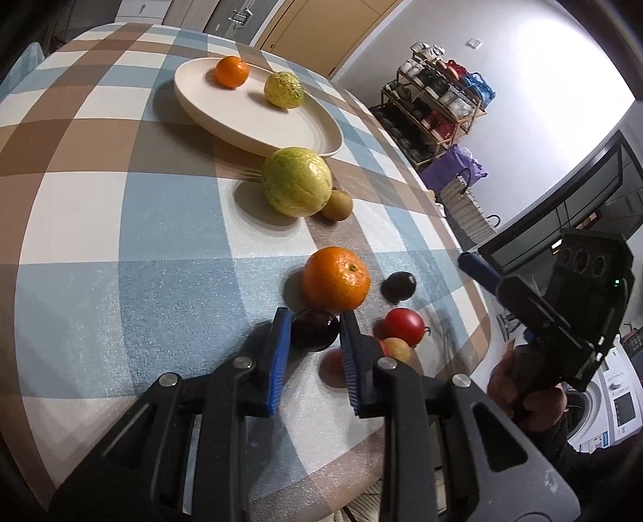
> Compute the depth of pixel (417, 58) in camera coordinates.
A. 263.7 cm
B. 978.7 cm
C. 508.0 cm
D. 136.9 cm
D
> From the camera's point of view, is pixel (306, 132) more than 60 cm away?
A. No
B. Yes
A
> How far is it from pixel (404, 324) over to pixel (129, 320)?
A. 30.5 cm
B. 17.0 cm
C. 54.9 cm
B
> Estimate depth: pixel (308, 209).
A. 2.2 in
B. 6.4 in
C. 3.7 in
B
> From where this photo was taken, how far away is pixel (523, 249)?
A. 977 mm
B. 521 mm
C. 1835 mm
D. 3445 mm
C
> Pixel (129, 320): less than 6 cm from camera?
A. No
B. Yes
A
